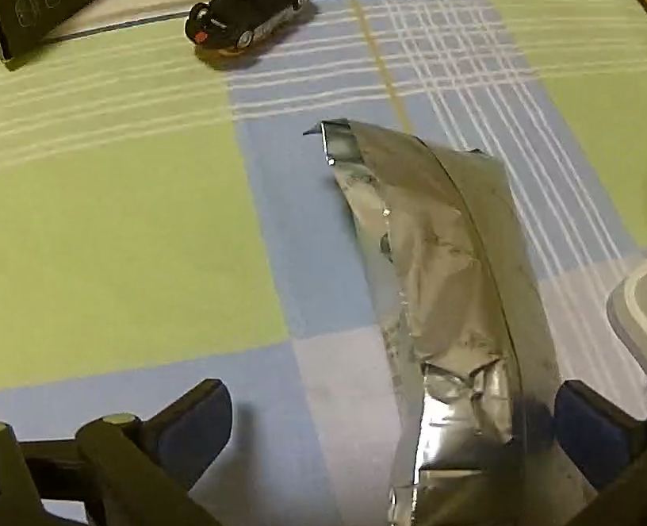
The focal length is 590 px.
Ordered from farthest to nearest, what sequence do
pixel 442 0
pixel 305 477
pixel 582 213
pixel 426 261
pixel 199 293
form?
1. pixel 442 0
2. pixel 582 213
3. pixel 199 293
4. pixel 305 477
5. pixel 426 261

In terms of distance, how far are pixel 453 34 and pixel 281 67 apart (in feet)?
0.29

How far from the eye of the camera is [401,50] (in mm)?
266

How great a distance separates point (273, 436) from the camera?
18.4cm

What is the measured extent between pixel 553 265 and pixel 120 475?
0.601 ft

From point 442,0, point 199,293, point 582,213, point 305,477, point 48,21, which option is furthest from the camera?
point 442,0

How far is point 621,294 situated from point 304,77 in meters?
0.16

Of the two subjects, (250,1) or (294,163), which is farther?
(250,1)

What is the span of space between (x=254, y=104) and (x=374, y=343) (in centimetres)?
11.5

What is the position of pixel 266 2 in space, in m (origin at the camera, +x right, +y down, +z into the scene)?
(-0.029, -0.119, 0.255)

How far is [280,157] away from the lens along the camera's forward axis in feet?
0.77

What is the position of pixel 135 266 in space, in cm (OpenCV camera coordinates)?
(-6.8, 0.1, 20.9)

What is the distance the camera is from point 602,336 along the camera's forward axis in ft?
0.67

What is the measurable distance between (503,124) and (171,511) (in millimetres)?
223

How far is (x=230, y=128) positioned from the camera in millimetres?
239

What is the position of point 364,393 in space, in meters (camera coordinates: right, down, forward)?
(0.013, 0.043, 0.192)

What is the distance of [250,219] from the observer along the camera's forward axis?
220 mm

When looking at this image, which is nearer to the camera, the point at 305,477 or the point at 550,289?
the point at 305,477

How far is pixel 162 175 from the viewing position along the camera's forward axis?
227mm

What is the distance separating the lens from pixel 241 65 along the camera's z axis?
256 millimetres

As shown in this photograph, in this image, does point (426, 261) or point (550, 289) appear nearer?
point (426, 261)

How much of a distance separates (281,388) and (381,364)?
0.114 feet

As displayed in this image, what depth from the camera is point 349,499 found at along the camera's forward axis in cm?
17.5
